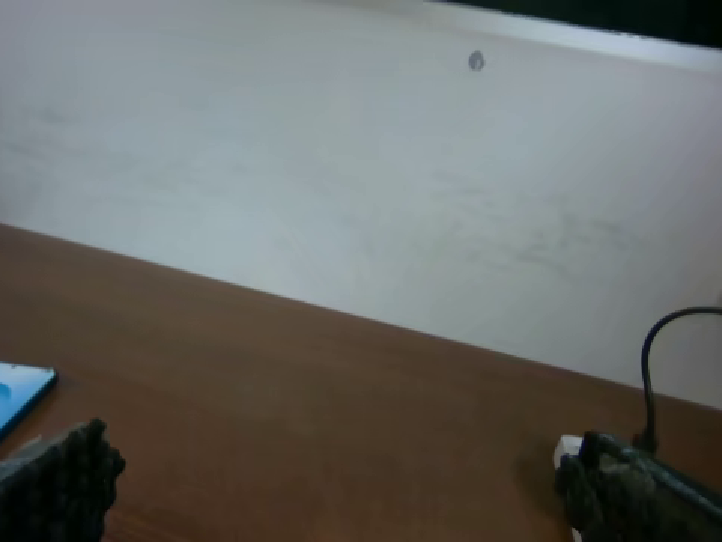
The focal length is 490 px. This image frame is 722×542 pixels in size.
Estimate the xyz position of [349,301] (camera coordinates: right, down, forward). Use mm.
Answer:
(-16, 41, 657)

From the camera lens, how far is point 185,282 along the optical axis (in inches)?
25.60

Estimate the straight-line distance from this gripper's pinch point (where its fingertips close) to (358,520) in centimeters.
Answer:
28.5

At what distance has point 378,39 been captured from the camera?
55.1 centimetres

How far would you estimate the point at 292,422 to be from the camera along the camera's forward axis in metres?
0.428

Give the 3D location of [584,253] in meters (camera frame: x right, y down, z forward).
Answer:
(0.266, -0.021, 0.588)

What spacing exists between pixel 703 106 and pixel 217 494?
0.596 m

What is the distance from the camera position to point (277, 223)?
64.0 cm

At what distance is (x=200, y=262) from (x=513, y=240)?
1.369 ft

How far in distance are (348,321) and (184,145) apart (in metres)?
0.313

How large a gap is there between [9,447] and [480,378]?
453mm

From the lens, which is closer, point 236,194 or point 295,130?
point 295,130

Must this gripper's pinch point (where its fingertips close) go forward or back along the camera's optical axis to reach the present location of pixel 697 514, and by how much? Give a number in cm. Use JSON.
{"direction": "back", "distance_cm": 3.1}

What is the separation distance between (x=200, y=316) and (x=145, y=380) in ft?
0.453

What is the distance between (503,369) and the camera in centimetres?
60.2

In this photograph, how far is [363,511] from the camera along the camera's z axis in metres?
0.352

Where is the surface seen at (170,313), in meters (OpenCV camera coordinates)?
(-0.222, 0.050, 0.563)

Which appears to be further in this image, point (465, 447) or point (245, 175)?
point (245, 175)

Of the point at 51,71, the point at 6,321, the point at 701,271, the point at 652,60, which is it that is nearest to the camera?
the point at 6,321

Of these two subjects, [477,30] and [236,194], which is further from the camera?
[236,194]

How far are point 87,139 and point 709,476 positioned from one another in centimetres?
82.1

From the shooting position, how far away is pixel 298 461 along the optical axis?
0.384 meters

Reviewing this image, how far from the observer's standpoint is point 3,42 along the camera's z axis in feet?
2.048

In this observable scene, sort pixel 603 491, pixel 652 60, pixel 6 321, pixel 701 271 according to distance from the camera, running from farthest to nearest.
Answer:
pixel 701 271
pixel 652 60
pixel 6 321
pixel 603 491

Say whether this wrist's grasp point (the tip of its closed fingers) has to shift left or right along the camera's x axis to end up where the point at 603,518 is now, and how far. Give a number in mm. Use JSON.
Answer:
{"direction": "right", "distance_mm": 45}

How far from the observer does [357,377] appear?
519mm

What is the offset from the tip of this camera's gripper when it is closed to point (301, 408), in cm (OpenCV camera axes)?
(-5.2, 9.2, 35.4)
